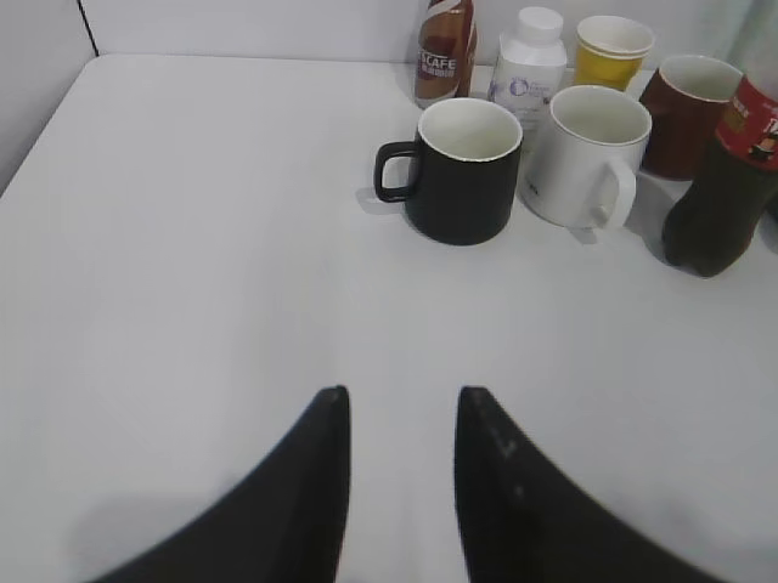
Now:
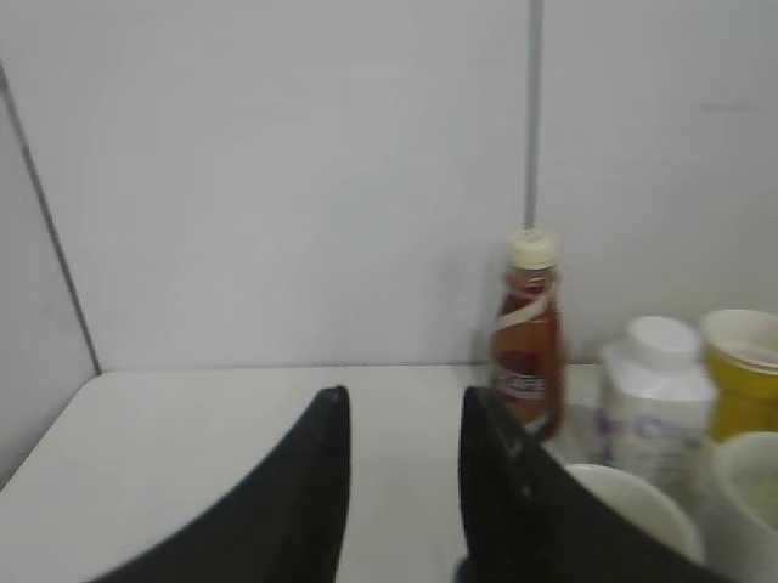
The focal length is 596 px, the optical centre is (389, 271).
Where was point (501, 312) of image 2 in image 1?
[430, 5]
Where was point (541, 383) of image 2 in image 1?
[454, 63]
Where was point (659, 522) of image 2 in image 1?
[508, 129]
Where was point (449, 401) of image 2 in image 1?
[386, 87]
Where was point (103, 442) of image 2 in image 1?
[117, 100]
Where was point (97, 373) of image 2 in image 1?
[96, 55]
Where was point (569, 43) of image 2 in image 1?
out of view
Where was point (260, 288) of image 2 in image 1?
out of view
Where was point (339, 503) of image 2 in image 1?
on the gripper
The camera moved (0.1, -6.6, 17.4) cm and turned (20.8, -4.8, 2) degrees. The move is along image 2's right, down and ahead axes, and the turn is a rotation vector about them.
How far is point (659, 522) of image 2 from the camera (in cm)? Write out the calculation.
In image 1: (508, 129)
Lens distortion: small
Without the rotation = (508, 129) rotated by (-20.8, 4.8, -2) degrees = (557, 343)
Parallax in y = 343 - 522 = -179 px
Pixels from centre = 343 - 271 = 72 px
Depth = (focal length * move down - pixels from centre * move ahead) / parallax = (596 * (-6.6) - 72 * 17.4) / (-179) = (-3933.6 - 1252.8) / (-179) = -5186.4 / (-179) = 29.0 cm
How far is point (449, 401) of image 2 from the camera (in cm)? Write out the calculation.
In image 1: (386, 87)
Lens distortion: small
Without the rotation = (386, 87) rotated by (-20.8, 4.8, -2) degrees = (433, 308)
Parallax in y = 308 - 401 = -93 px
Pixels from centre = 308 - 271 = 37 px
Depth = (focal length * move down - pixels from centre * move ahead) / parallax = (596 * (-6.6) - 37 * 17.4) / (-93) = (-3933.6 - 643.8) / (-93) = -4577.4 / (-93) = 49.2 cm
